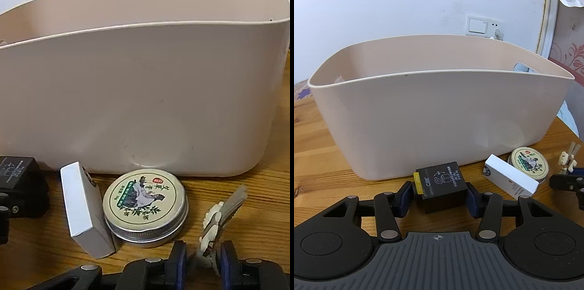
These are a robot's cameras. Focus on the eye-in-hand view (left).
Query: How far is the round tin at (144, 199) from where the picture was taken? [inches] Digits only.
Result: 7
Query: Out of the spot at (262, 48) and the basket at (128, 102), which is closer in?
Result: spot at (262, 48)
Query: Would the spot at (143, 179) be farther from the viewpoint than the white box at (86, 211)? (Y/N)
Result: Y
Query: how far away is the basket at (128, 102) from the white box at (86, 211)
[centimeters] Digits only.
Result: 7
